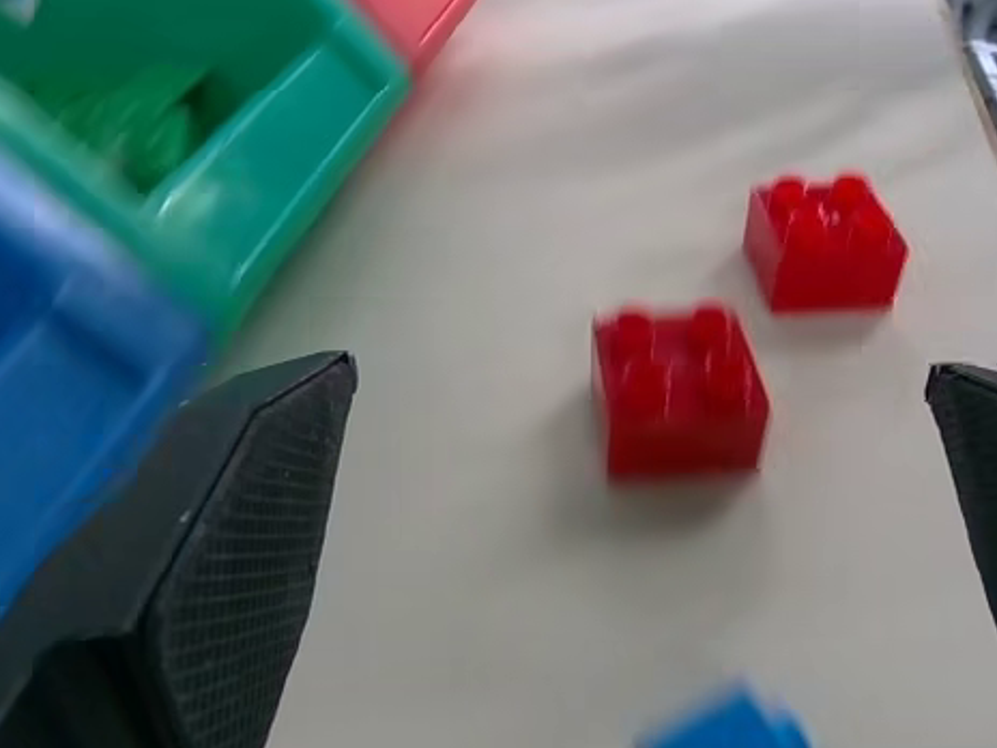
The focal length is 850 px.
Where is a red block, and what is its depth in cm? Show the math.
Pixel: (682, 400)
Opposite edges: (596, 397), (761, 385)
Apparent size = sqrt((761 - 596)**2 + (397 - 385)**2) = 165 px
Physical size ~ 3.4 cm
Distance from the camera = focal length * physical size / apparent size = 850 * 3.4 / 165 = 17.5 cm
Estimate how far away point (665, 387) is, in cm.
17.0
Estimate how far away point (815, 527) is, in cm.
16.5
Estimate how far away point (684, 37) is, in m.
0.35
